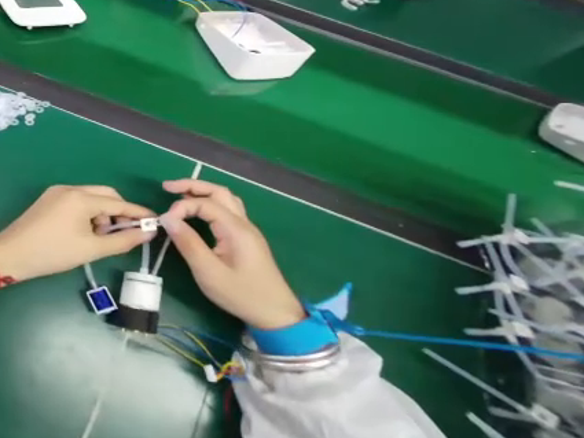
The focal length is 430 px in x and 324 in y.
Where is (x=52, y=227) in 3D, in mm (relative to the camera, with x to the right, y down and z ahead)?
(-139, 18, 264)

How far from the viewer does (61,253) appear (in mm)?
271

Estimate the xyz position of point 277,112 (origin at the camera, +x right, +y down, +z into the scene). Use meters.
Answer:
(-0.003, -0.150, 0.518)

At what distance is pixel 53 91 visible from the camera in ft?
1.165

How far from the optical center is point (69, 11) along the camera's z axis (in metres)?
0.391

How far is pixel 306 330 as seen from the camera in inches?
13.54

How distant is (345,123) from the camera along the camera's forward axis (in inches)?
22.36

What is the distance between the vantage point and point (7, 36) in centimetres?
34.8

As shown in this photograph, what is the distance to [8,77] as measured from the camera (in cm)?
33.0

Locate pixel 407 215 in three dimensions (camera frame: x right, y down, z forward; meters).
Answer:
(0.099, -0.011, 0.536)

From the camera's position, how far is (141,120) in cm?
40.4

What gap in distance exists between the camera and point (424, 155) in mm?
606
